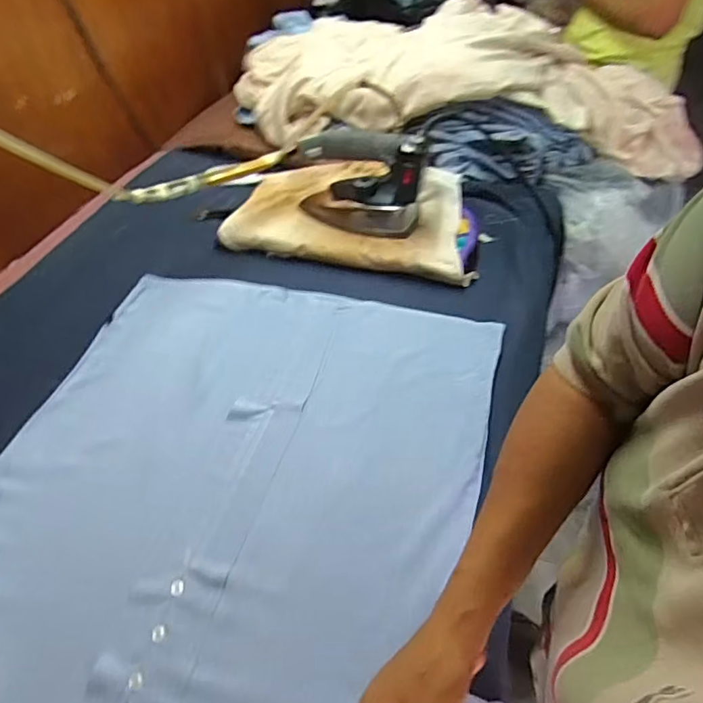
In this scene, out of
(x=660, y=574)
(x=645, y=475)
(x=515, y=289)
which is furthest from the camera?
(x=515, y=289)

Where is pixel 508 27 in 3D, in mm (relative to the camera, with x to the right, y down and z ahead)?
(281, -578, 936)

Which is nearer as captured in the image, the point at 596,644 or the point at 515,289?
the point at 596,644

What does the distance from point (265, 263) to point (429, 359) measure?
12.69 inches

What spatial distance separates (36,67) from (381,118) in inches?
22.72

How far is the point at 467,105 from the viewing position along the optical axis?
868mm

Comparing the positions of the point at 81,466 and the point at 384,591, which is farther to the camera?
the point at 81,466

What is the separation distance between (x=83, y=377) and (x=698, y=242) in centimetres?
64.1

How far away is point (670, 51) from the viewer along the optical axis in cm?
114.0

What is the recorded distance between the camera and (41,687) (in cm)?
42.7

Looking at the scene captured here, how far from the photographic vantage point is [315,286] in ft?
2.497

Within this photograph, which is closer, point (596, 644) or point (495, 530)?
point (596, 644)

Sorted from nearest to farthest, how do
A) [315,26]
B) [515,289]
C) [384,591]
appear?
[384,591], [515,289], [315,26]

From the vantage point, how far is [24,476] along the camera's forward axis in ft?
1.860

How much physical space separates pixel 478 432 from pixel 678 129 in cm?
77.1

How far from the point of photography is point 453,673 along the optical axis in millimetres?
327

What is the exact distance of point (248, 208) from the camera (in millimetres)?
860

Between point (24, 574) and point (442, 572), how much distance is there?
0.385 metres

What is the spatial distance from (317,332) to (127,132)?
0.644 m

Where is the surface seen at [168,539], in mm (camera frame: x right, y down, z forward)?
(-176, 181, 510)

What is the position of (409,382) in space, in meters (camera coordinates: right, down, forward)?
(0.069, 0.037, 0.628)

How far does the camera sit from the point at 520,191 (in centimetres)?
87.8

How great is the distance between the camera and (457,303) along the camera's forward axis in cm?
71.5
